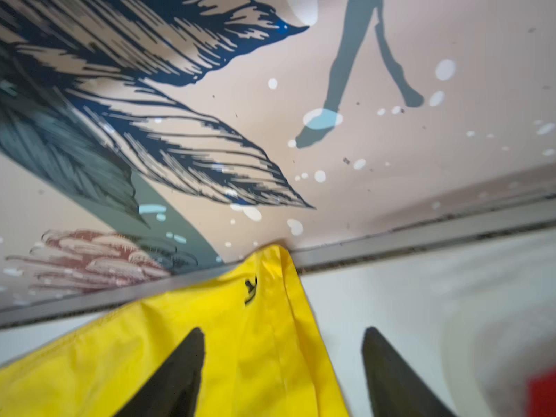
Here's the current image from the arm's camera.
Q1. Tell me how far into the scene the surface at (116, 108) sits, measured from the camera. Answer in centimetres. Tell me briefly.
A1. It's about 16.9 centimeters away.

Q2. Range to the surface at (49, 271)? Answer in centimetres. Tell me briefly.
A2. Roughly 33.7 centimeters.

Q3. How much distance separates the camera from the surface at (168, 255)? Answer in centimetres. Tell me briefly.
A3. Looks like 32.0 centimeters.

Q4. Q: distance between the surface at (116, 108) and the surface at (228, 55)? Answer in centimetres. Tell me briefly.
A4. 9.1 centimeters

Q5. Along the viewing direction, how far away is the surface at (228, 55)? Answer in centimetres. Tell me briefly.
A5. Somewhere near 14.6 centimeters.

Q6. I want to know how far the surface at (225, 203) is from the camera. Answer in centimetres. Tell me briefly.
A6. Close to 25.2 centimeters.

Q7. Calculate the distance from the surface at (225, 203) to the surface at (514, 199). Answer in centimetres. Tell me briefly.
A7. The distance is about 32.6 centimeters.

